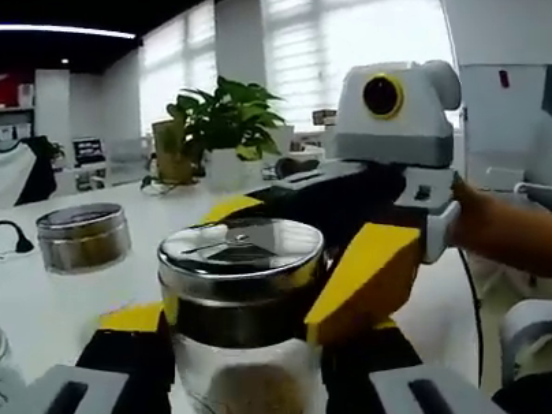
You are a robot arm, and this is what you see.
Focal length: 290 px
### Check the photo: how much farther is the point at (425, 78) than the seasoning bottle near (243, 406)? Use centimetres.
Approx. 5.8 cm.

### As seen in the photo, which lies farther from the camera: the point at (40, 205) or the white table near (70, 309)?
The point at (40, 205).

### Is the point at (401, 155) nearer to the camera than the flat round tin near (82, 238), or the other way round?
The flat round tin near (82, 238).

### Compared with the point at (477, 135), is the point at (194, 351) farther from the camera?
No.

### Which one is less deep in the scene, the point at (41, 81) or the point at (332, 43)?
The point at (332, 43).

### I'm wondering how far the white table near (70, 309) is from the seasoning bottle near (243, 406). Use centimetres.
Approx. 10.5 cm.

